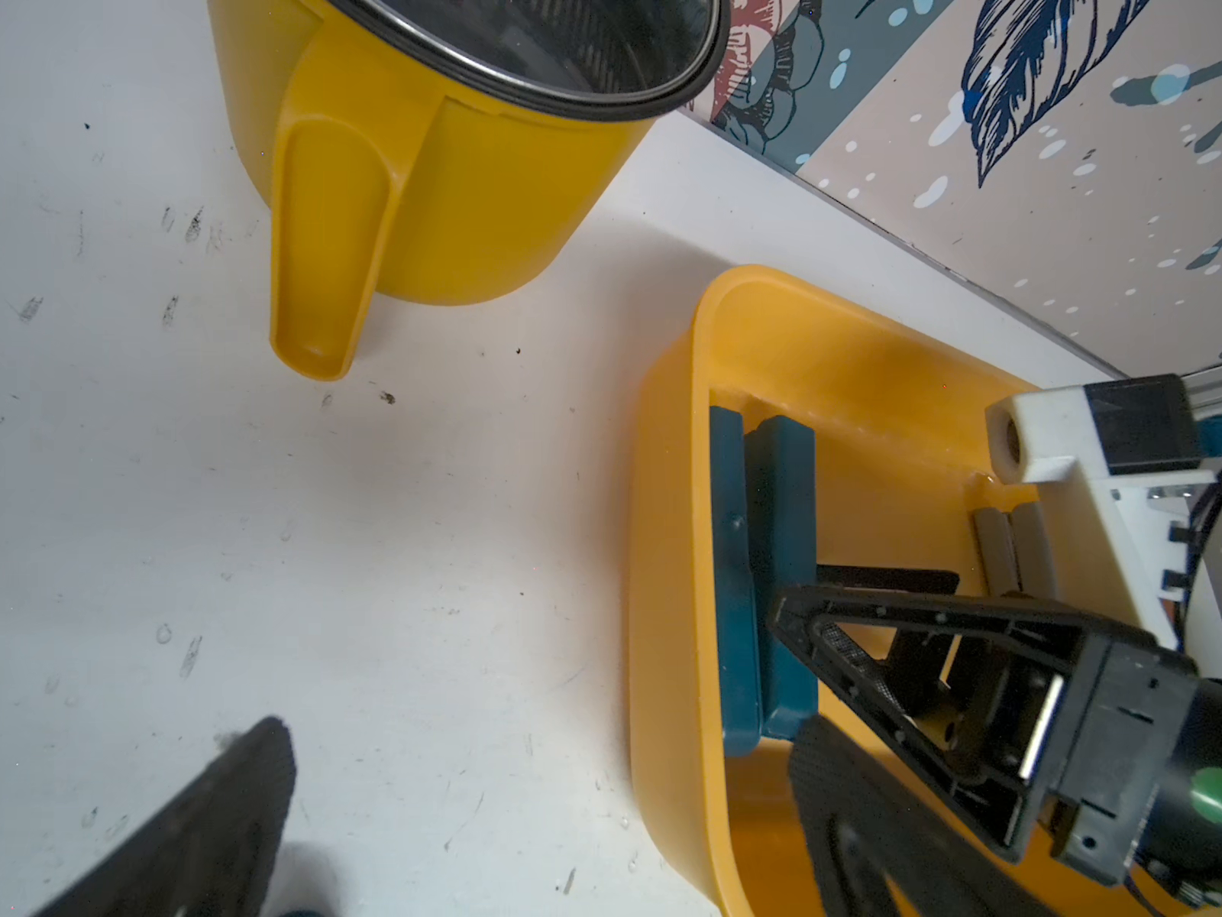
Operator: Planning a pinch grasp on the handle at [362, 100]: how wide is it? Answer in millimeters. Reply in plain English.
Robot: The breadth of the handle at [362, 100] is about 29 millimeters.
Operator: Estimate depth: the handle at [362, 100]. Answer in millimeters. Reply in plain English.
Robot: Measured from the camera, the handle at [362, 100] is 115 millimeters away.
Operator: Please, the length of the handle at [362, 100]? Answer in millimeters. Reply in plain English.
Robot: Tip to tip, the handle at [362, 100] measures about 92 millimeters.
